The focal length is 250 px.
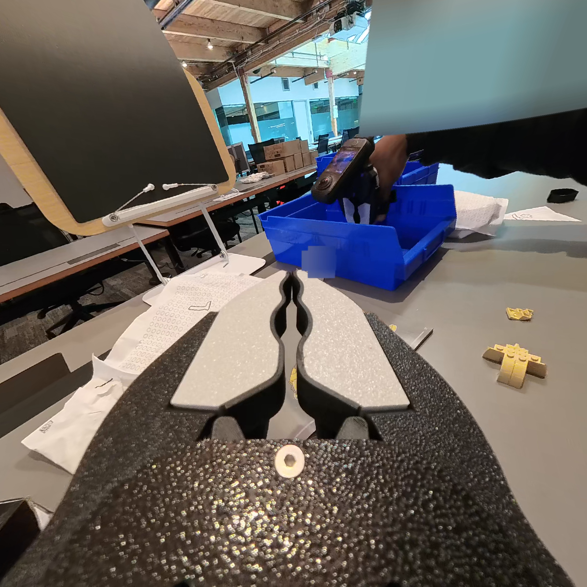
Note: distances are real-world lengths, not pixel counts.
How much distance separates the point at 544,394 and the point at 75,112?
26.77 inches

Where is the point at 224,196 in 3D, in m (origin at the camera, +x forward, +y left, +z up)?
(1.911, 0.533, 0.756)

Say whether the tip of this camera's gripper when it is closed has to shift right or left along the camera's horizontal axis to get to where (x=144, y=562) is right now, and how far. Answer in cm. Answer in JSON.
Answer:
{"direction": "left", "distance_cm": 2.2}

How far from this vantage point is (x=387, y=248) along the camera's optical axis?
32.3cm

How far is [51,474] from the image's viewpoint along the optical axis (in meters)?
0.224

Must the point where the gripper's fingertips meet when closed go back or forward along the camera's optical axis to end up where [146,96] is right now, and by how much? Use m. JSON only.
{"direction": "forward", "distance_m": 0.295}

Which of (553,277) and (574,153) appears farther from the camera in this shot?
(553,277)

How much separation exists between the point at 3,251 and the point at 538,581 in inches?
109.26

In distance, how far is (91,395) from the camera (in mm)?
261

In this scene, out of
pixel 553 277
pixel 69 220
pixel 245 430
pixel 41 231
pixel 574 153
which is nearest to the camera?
pixel 245 430

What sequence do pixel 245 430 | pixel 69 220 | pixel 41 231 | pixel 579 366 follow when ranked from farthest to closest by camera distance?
1. pixel 41 231
2. pixel 69 220
3. pixel 579 366
4. pixel 245 430

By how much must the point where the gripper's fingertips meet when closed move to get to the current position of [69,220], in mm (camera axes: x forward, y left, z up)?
(242, 350, 103)

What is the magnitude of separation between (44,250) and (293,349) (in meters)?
2.562

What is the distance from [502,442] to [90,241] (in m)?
2.189

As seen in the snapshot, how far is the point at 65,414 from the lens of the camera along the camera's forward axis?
0.818 feet

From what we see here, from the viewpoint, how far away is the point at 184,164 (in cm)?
47.7

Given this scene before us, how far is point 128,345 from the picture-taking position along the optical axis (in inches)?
12.94

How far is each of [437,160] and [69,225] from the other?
57.9 centimetres

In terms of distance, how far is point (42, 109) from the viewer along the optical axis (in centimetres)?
35.9

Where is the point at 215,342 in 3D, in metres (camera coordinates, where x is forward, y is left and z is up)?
(0.081, 0.026, -0.016)

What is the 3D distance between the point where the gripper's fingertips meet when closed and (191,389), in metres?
0.089

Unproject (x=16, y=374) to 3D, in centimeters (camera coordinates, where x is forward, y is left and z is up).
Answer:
(35.9, 40.4, -11.8)

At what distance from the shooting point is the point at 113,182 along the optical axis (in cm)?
41.2

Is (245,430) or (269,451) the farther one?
(245,430)

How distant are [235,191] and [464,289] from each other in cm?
195.1

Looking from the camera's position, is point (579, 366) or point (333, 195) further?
point (333, 195)

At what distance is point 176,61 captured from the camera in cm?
46.5
